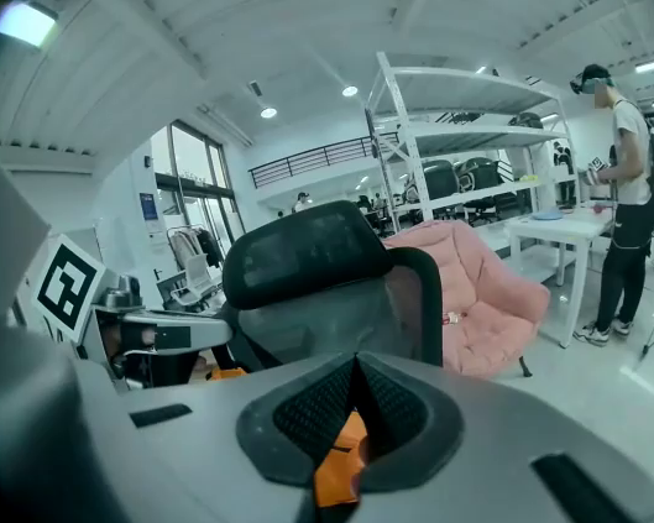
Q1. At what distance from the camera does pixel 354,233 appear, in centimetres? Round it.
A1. Its depth is about 34 centimetres.

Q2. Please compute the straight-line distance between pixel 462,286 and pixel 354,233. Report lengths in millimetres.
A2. Close to 934 millimetres.

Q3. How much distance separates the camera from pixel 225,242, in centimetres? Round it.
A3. The depth is 519 centimetres.

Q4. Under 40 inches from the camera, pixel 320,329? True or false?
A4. True.

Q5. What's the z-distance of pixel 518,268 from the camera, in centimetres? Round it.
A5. Depth: 94 centimetres.

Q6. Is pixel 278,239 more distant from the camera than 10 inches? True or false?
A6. True.

